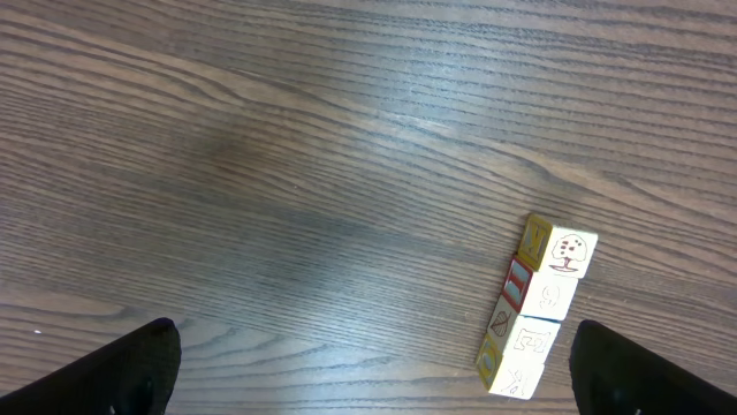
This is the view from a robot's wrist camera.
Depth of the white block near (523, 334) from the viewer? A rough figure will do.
0.24 m.
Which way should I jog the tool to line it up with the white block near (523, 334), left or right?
Right.
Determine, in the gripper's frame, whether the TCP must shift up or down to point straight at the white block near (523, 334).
Down.
